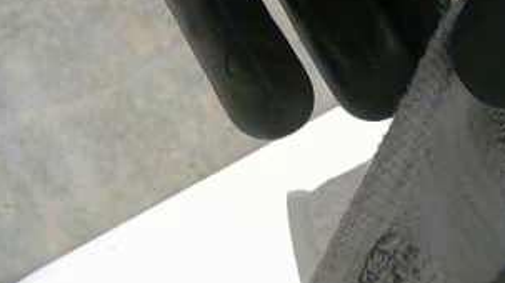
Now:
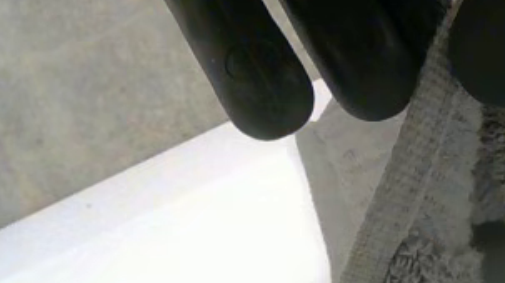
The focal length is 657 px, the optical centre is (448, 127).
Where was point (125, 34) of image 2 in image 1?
[140, 83]
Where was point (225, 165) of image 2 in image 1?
[240, 205]
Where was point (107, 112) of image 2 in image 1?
[126, 157]
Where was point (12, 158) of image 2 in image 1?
[40, 206]
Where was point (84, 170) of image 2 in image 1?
[107, 213]
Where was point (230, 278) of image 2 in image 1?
out of view
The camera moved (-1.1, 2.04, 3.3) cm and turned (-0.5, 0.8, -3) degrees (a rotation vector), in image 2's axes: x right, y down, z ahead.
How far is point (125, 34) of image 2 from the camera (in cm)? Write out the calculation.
Same point in image 1: (140, 83)
Lens distortion: small
With the camera's turn undone = (140, 83) rotated by (0.5, -0.8, 3) degrees = (131, 61)
Shift in y = 61 - 34 = 27 px
Pixels from centre = 61 - 127 = -66 px
Depth = (focal length × move down - pixels from centre × move ahead) / shift = (657 × 2.04 - (-66) × 3.3) / 27 = (1340.28 - (-217.8)) / 27 = 1558.08 / 27 = 57.7 cm
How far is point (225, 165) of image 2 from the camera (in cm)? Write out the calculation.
Same point in image 1: (240, 205)
Lens distortion: small
With the camera's turn undone = (240, 205) rotated by (0.5, -0.8, 3) degrees = (226, 188)
Shift in y = 188 - 165 = 23 px
Pixels from centre = 188 - 127 = 61 px
Depth = (focal length × move down - pixels from centre × move ahead) / shift = (657 × 2.04 - 61 × 3.3) / 23 = (1340.28 - 201.3) / 23 = 1138.98 / 23 = 49.5 cm
